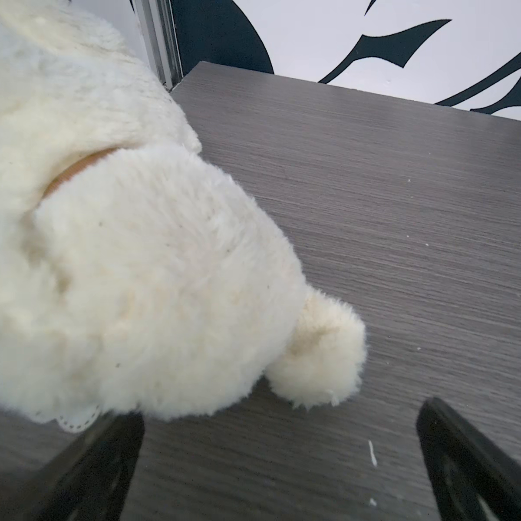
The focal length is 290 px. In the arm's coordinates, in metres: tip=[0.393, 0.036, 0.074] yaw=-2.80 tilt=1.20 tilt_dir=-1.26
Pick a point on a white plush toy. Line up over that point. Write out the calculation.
White plush toy: at (97, 268)
Where the gripper would land: (264, 453)
Gap right in the picture ≈ -0.052 m
Gap up in the picture ≈ 0.027 m
Picture right, in the arm's axes = (cos(yaw), sin(yaw)) = (cos(-2.80), sin(-2.80)) = (-0.942, -0.335)
Picture up, in the arm's axes = (-sin(yaw), cos(yaw)) = (0.335, -0.942)
Move = gap right * picture right + gap up * picture up = -0.052 * (-0.942, -0.335) + 0.027 * (0.335, -0.942) = (0.058, -0.008) m
Target = tip + move = (0.393, 0.036) + (0.058, -0.008) = (0.451, 0.028) m
Distance to move = sqrt(0.058^2 + (-0.008)^2) = 0.059 m
Already lined up (within 0.02 m)? 0.059 >= 0.02, so no
